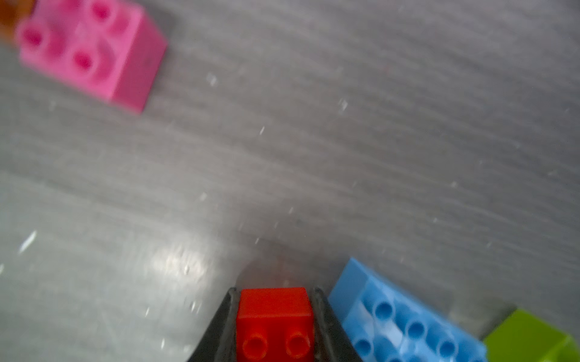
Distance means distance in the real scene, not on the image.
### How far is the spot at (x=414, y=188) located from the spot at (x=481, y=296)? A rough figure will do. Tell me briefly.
approx 7 centimetres

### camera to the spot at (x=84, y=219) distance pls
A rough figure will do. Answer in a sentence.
It's about 9 centimetres away.

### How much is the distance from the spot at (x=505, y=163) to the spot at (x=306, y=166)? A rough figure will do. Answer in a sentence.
My estimate is 10 centimetres.

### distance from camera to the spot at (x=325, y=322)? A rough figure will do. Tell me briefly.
Around 7 centimetres.

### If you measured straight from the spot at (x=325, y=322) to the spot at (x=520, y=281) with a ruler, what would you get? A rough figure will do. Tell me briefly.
roughly 12 centimetres

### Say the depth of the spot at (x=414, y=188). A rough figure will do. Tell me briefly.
Roughly 10 centimetres.

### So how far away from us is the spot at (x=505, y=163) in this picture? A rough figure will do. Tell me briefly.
Roughly 10 centimetres from the viewpoint.

